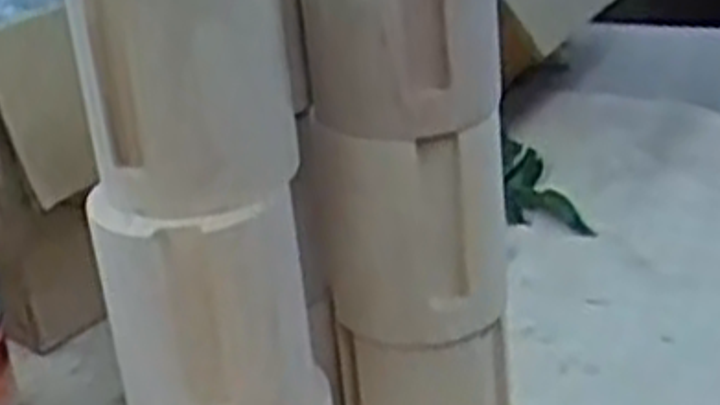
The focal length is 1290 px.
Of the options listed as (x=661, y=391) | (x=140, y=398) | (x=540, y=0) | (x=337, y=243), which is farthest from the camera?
(x=540, y=0)

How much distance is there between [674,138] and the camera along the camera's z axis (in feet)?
3.102

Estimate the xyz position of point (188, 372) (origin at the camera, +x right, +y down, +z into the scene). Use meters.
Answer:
(-0.067, 0.066, 0.501)

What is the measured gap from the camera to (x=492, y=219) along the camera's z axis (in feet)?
1.863

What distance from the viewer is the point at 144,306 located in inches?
19.43

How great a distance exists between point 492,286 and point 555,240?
26.9 cm

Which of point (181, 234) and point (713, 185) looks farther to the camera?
point (713, 185)

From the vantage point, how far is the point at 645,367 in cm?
71.5

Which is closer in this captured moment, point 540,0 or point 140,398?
point 140,398

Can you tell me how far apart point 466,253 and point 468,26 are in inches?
3.98

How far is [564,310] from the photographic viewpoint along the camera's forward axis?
2.505 ft

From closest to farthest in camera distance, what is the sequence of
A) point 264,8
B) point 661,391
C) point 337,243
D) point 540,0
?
point 264,8
point 337,243
point 661,391
point 540,0

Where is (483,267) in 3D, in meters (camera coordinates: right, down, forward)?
(0.053, 0.028, 0.566)

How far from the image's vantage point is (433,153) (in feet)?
1.737

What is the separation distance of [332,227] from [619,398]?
8.42 inches

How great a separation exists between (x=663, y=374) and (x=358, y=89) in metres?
0.287

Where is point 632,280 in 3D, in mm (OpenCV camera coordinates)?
(162, 47, 789)

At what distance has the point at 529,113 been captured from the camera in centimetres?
96.6

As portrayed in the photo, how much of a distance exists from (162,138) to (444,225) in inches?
5.29

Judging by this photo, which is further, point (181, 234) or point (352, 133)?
point (352, 133)

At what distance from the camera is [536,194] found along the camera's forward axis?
2.860 ft

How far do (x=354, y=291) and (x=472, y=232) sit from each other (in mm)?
59

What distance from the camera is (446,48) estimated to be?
51.2 centimetres
